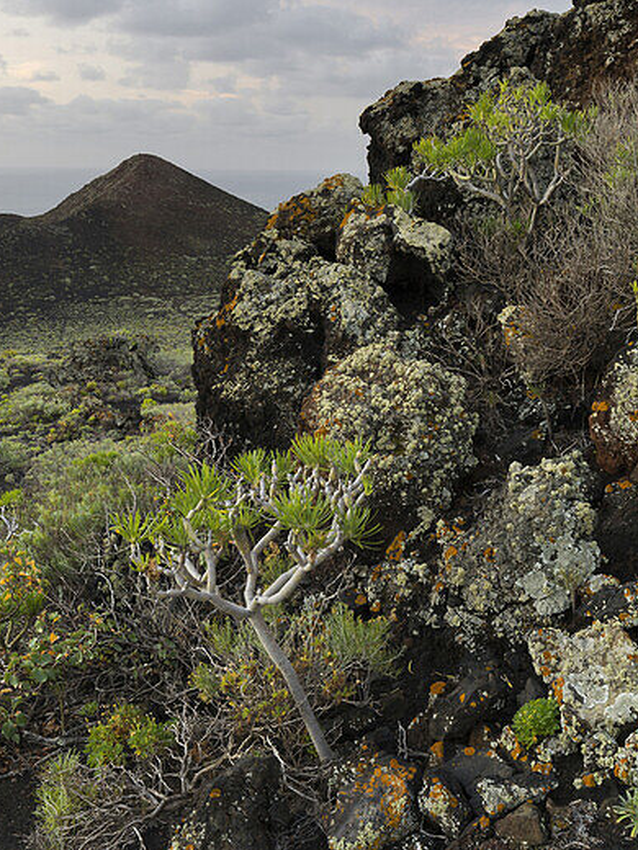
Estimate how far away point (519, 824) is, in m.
3.479
